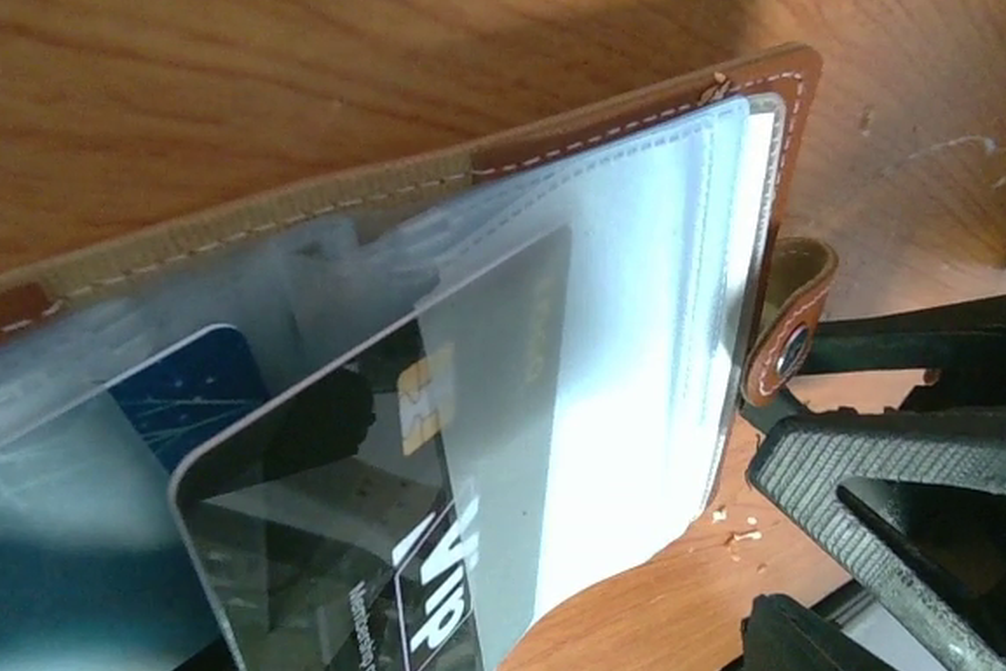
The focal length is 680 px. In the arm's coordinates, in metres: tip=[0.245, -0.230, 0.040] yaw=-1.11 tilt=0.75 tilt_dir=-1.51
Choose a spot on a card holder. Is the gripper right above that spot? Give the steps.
Card holder: at (642, 197)
Spot straight below the gripper: (471, 575)
Offset right in the image ≈ 0.035 m
Offset up in the image ≈ 0.048 m
Image right, in the arm's axes = (cos(yaw), sin(yaw)) = (cos(-1.11), sin(-1.11)) = (0.445, -0.896)
Image up, in the arm's axes = (-sin(yaw), cos(yaw)) = (0.896, 0.445)
Move = offset right × image right + offset up × image up = 0.035 × (0.445, -0.896) + 0.048 × (0.896, 0.445) = (0.059, -0.010) m
Goal = tip + move = (0.245, -0.230) + (0.059, -0.010) = (0.304, -0.240) m
Distance to move = √(0.059² + (-0.010)²) = 0.060 m
Lined up (within 0.02 m)? 0.060 ≥ 0.02, so no
